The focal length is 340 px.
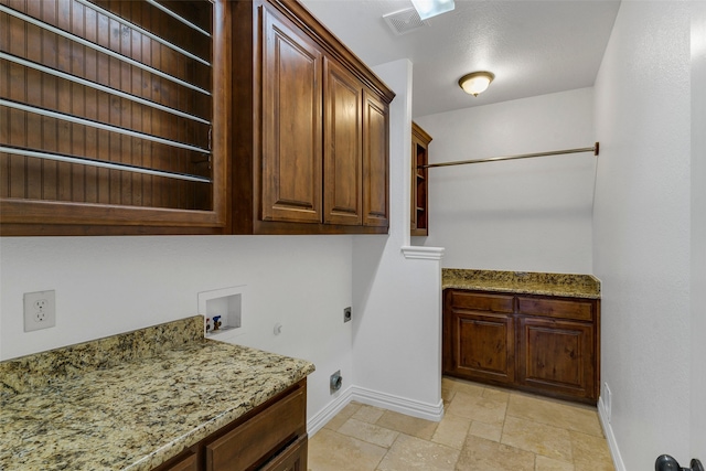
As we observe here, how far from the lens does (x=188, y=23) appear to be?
1.19 meters

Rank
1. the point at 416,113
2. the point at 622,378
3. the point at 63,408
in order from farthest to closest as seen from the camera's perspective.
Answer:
1. the point at 416,113
2. the point at 622,378
3. the point at 63,408

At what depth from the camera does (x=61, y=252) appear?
108 cm

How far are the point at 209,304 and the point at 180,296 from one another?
7.9 inches

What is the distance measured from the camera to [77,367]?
1.08 metres

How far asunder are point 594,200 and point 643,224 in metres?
1.67

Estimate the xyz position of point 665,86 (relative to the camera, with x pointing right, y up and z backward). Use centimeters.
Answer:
(114, 54, -124)

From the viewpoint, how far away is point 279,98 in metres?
1.42

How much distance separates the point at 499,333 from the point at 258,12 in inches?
109

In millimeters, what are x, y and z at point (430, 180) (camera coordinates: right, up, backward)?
(847, 601, -3688)

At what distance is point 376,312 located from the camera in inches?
101

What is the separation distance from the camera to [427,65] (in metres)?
2.55

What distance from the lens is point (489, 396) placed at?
8.91 ft

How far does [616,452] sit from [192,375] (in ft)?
7.48

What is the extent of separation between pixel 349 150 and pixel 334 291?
3.41 ft

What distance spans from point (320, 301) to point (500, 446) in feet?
4.68

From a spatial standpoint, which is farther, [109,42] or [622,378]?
[622,378]

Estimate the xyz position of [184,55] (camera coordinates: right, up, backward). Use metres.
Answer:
(-0.62, 0.66, -1.24)

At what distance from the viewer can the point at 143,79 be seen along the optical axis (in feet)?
4.04

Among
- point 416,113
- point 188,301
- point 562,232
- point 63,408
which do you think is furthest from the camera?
point 416,113

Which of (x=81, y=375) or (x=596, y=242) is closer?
(x=81, y=375)

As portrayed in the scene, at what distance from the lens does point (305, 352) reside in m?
2.16

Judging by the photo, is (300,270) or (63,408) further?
(300,270)
